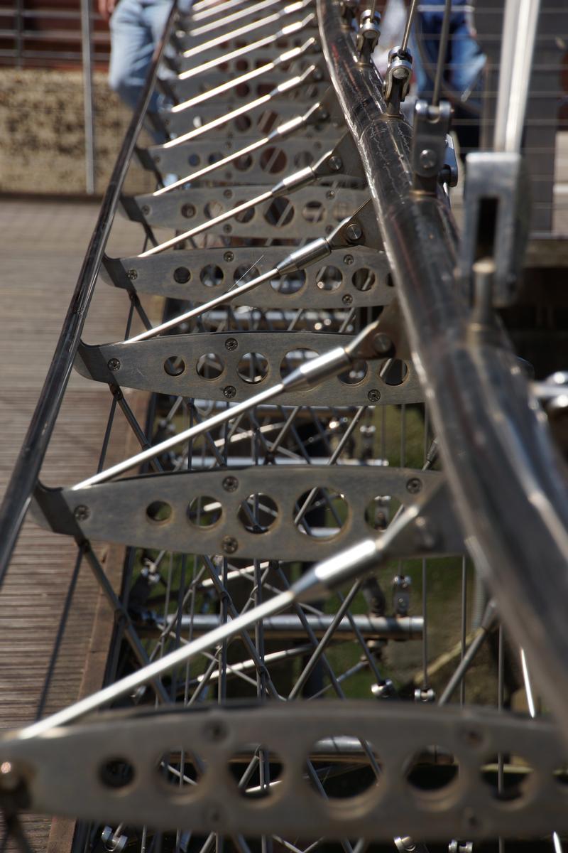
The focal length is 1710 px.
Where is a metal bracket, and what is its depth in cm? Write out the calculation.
Location: (224, 509)
Edges: (33, 512), (445, 509)
Size in pixels = √((445 − 33)² + (512 − 509)²) = 412 px
True size ≈ 49.5 cm
Depth = focal length × true size / size in pixels = 1710 × 49.5 / 412 = 205.4 cm
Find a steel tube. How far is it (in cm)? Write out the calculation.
Location: (317, 626)
Edges: (140, 628), (422, 628)
Size in pixels = 422 − 140 = 282 px
True size ≈ 54.6 cm
Depth = focal length × true size / size in pixels = 1710 × 54.6 / 282 = 331.1 cm
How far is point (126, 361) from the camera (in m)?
2.43
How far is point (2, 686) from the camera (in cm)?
264.2
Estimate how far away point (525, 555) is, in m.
1.63
